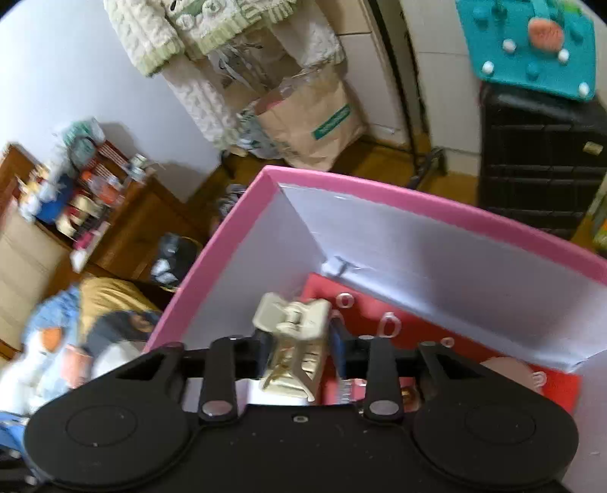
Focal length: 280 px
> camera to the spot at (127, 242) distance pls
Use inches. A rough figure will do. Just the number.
36
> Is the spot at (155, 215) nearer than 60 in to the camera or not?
Yes.
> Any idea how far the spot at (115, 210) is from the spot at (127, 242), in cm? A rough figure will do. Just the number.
13
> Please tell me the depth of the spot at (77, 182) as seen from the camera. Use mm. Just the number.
831
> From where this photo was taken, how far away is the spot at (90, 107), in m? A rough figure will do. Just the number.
0.82
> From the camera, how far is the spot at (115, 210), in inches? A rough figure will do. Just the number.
33
